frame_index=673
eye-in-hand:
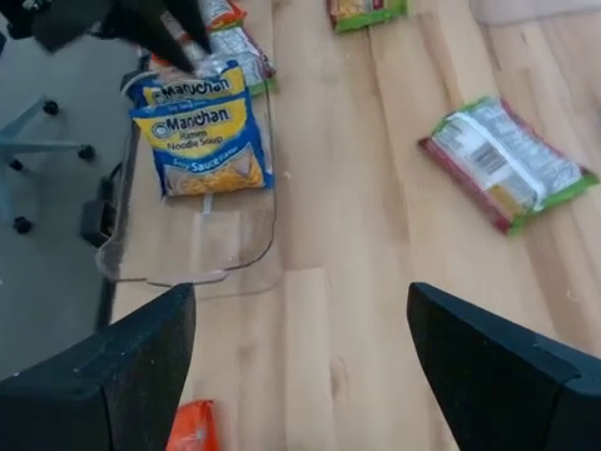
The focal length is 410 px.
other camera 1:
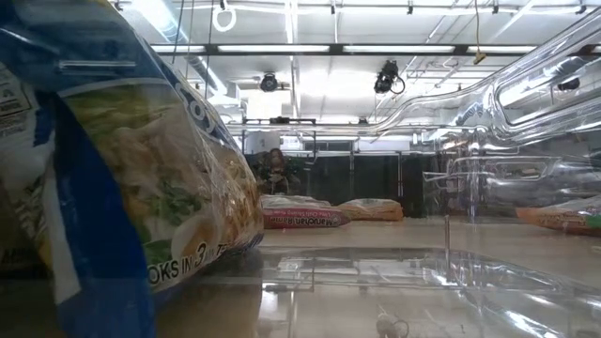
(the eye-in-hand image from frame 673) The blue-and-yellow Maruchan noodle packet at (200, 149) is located 37.0cm from the end effector's fingertips.
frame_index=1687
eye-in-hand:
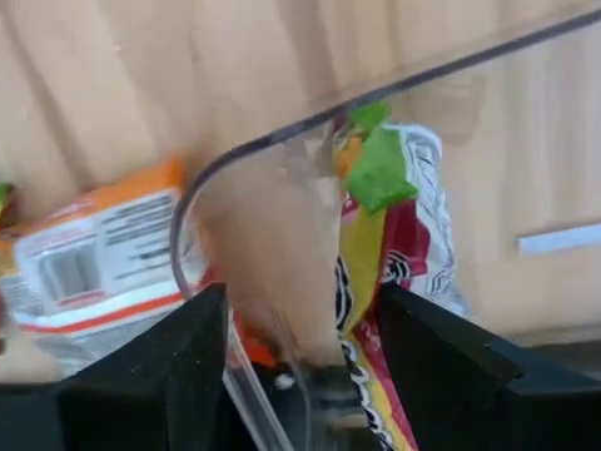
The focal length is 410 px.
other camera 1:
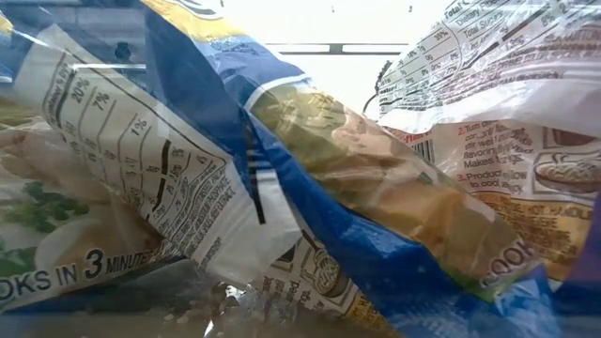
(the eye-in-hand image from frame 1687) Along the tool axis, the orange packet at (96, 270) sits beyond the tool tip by 8.6cm.
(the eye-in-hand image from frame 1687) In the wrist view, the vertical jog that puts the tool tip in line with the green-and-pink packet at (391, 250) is 1.4cm up.
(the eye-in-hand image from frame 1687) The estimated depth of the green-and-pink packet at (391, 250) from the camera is 10.4cm.
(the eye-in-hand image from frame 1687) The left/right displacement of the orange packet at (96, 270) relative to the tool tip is 9.6cm to the left.
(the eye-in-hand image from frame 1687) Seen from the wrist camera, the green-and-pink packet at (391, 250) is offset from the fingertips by 2.1cm to the right.
